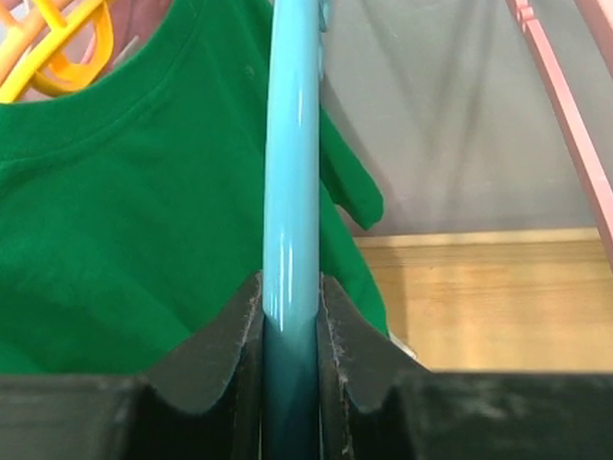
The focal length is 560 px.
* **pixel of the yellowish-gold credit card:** No yellowish-gold credit card in view.
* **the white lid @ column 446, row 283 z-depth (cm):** White lid not found.
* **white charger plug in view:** 0.
